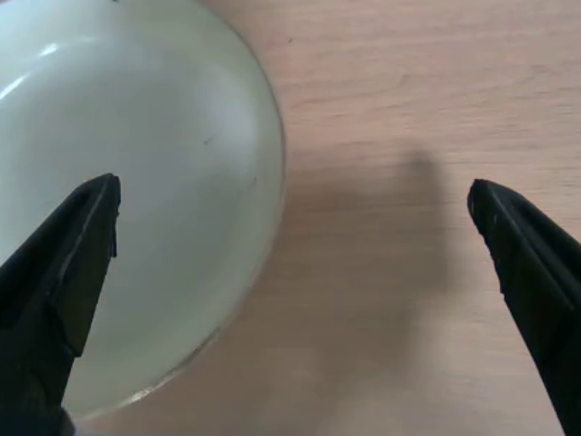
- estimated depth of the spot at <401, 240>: 148 mm
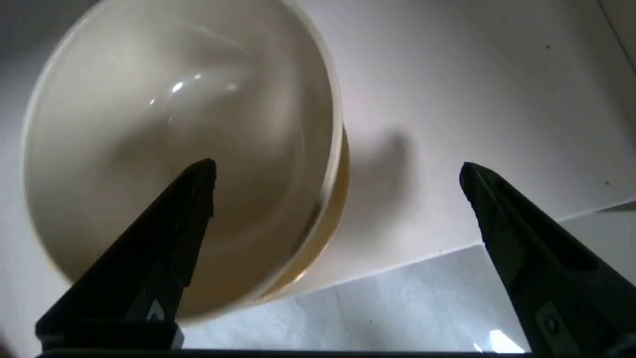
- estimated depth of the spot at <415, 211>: 167 mm
